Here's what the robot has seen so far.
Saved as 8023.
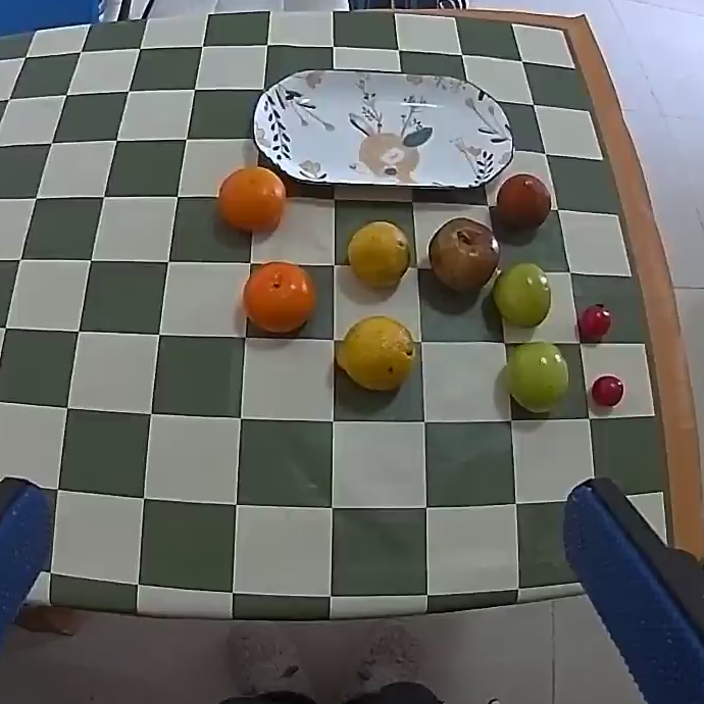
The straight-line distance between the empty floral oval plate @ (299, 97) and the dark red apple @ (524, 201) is 26.2 cm.
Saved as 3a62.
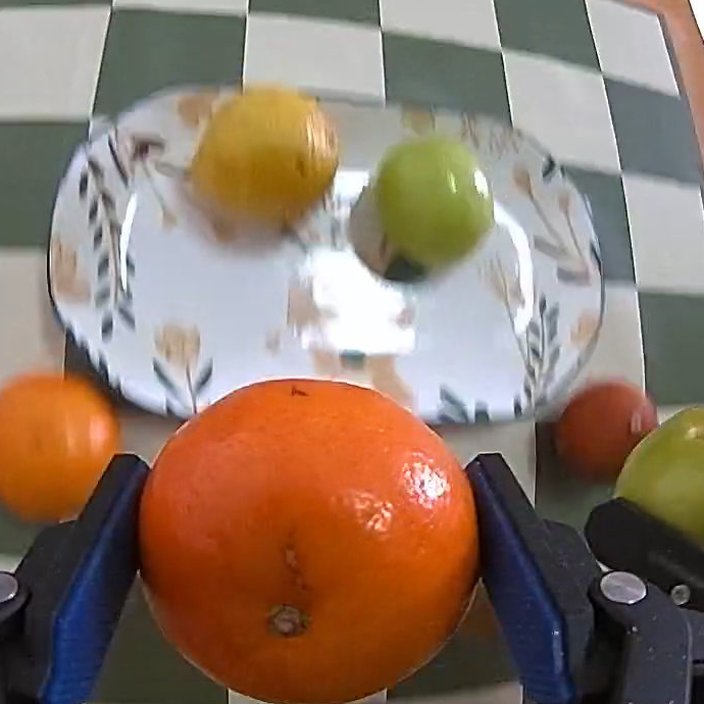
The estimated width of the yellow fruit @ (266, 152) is 6.0 cm.
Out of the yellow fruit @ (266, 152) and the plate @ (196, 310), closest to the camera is the yellow fruit.
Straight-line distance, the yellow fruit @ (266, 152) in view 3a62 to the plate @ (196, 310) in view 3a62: 8.1 cm.
